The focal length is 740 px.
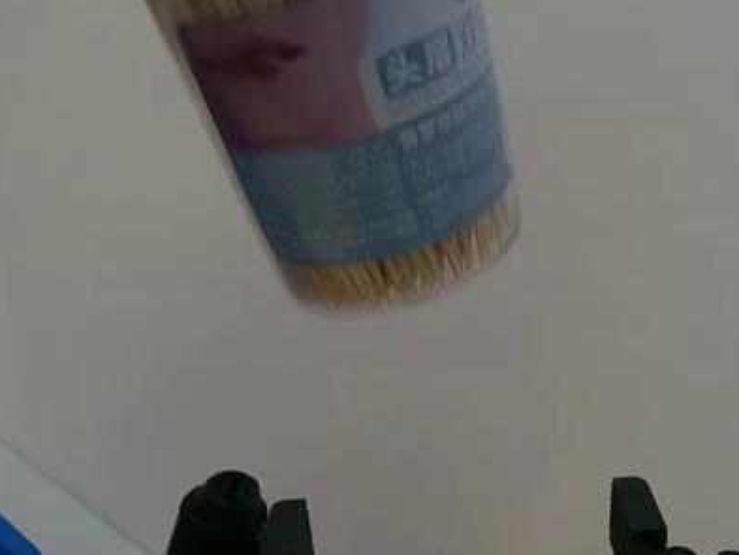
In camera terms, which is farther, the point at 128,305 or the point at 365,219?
the point at 128,305

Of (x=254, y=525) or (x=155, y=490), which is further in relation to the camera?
(x=155, y=490)

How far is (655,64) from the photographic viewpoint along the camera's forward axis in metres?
0.35

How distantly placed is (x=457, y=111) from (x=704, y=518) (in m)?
0.30

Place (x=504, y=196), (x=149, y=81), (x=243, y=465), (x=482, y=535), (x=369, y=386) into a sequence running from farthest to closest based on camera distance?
1. (x=149, y=81)
2. (x=243, y=465)
3. (x=369, y=386)
4. (x=482, y=535)
5. (x=504, y=196)

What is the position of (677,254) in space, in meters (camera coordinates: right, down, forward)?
(0.150, -0.011, 0.346)

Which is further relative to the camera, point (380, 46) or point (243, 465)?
point (243, 465)

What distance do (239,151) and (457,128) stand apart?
0.04m

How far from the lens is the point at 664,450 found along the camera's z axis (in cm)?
35.1

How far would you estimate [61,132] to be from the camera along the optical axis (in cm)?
55.6

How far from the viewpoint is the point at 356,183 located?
4.97 inches

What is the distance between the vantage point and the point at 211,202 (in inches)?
19.24

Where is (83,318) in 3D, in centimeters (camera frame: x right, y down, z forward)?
(-20.1, 2.9, 54.7)

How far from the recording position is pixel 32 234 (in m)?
0.57

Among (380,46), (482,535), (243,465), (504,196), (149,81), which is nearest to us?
(380,46)

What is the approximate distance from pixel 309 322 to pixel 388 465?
0.10m

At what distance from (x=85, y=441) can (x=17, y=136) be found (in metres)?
0.23

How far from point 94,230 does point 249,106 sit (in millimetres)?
452

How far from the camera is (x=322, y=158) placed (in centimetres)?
12.4

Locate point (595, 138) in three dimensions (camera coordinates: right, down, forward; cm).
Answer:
(11.5, -7.1, 36.6)

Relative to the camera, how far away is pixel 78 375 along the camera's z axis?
0.55 m

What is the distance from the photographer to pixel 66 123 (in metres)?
0.55

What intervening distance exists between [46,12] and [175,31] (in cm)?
52.8
